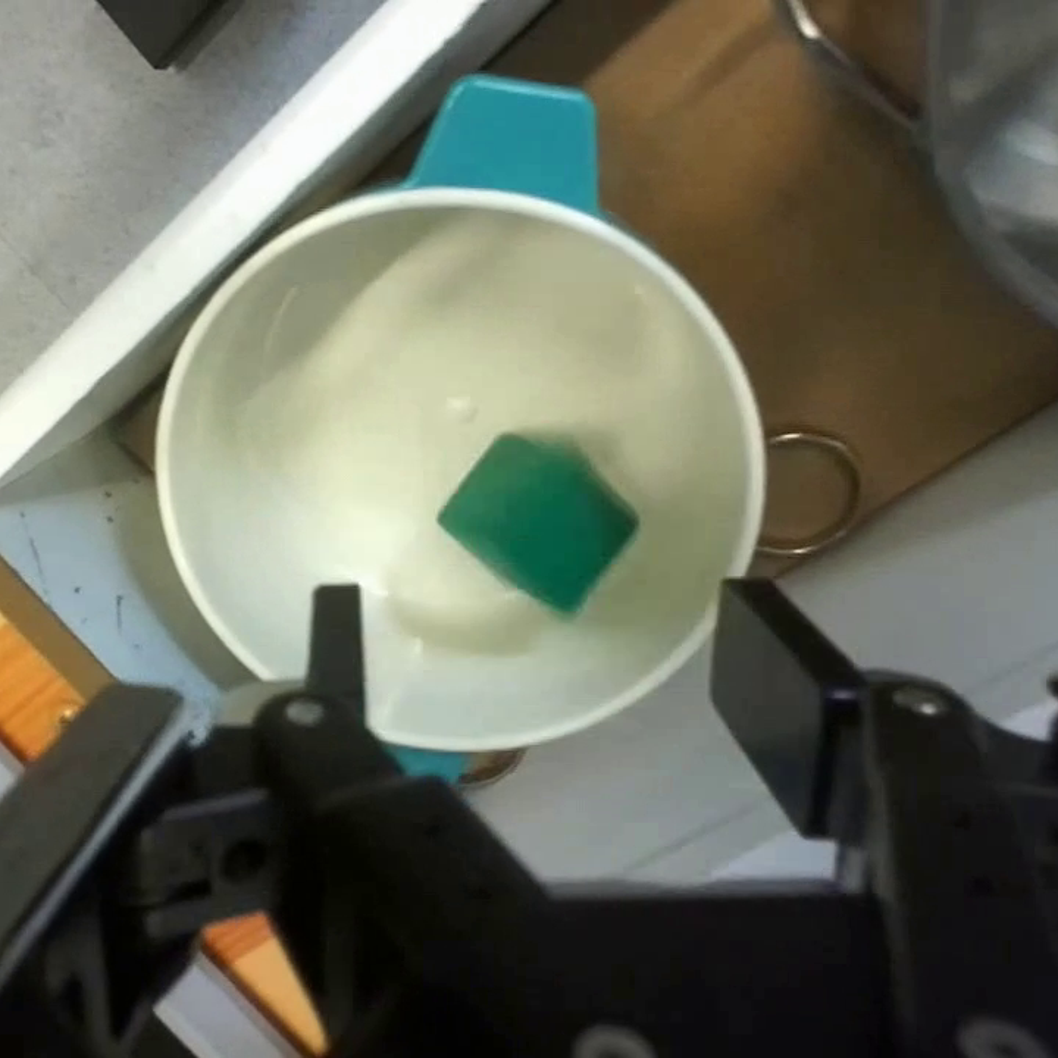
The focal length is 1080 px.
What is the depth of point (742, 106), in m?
0.241
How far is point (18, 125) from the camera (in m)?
0.778
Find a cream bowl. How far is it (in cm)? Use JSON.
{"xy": [259, 384], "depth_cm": 25.9}
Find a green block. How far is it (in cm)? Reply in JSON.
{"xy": [542, 520], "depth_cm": 25.8}
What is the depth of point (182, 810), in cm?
10.5
